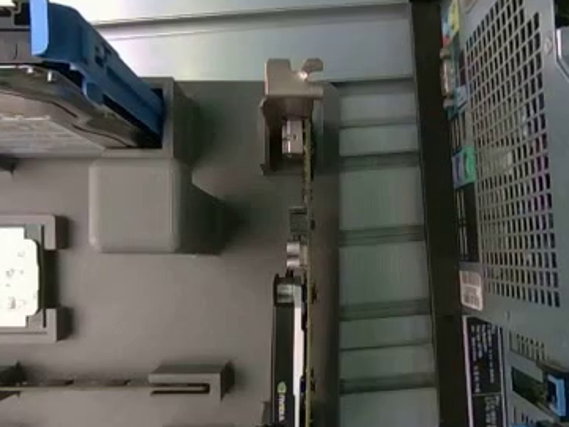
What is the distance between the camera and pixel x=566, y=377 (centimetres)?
17.8 cm.

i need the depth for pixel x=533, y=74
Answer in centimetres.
20.0 cm.

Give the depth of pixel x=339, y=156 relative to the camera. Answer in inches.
13.2 in.

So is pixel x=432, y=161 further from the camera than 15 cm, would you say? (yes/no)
Yes.

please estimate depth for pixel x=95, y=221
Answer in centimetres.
19.1 cm.

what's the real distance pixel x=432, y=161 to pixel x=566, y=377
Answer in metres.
0.155 m.

